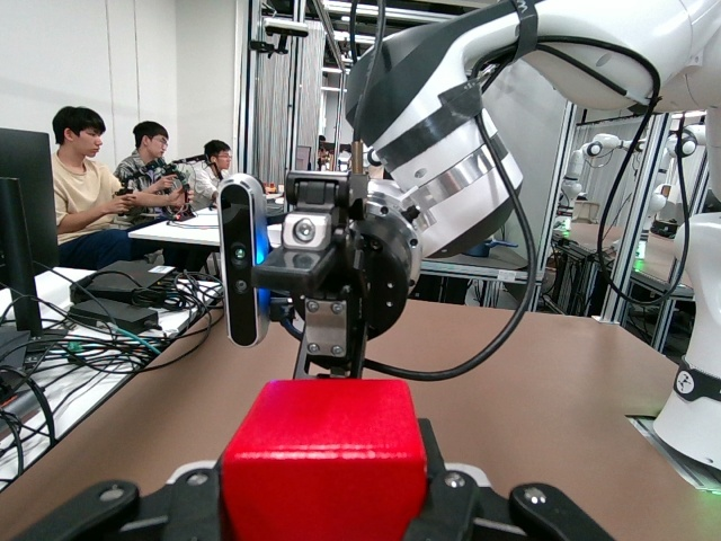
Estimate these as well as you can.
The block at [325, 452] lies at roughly 4.1 inches from the camera.
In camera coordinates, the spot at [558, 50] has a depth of 14.0 inches.
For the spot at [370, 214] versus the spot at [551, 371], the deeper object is the spot at [551, 371].
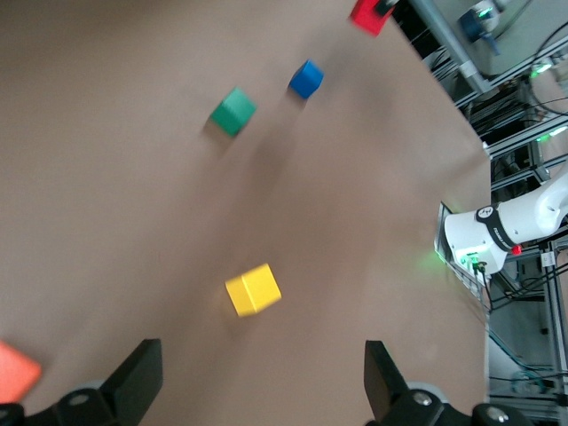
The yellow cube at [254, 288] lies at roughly 18.5 inches from the camera.
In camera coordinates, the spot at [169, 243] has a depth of 18.3 inches.
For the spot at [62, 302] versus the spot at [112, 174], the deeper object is the spot at [112, 174].
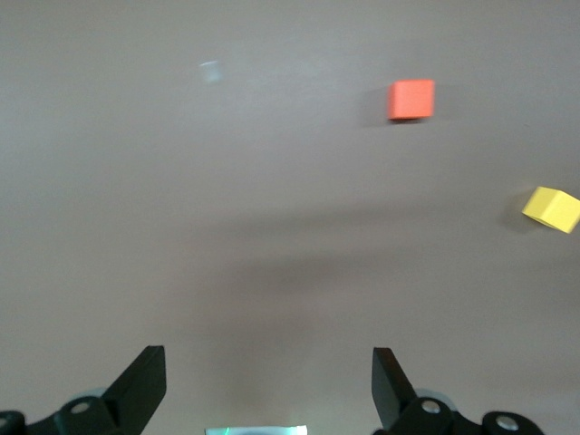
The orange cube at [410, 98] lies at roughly 19.0 inches from the camera.
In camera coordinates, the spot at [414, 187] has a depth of 21.9 inches.
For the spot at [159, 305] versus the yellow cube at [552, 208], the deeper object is the spot at [159, 305].
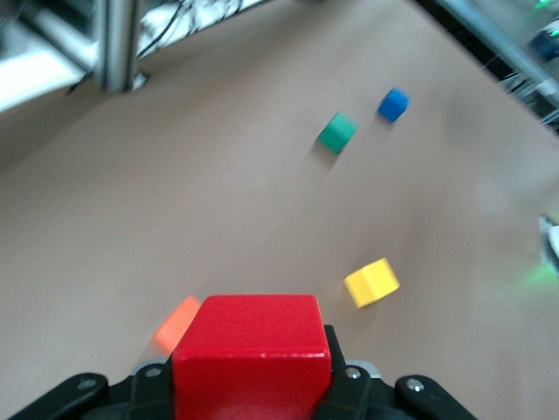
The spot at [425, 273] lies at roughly 24.6 inches from the camera.
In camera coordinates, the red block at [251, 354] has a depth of 4.1 inches.
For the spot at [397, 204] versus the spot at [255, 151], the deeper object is the spot at [397, 204].
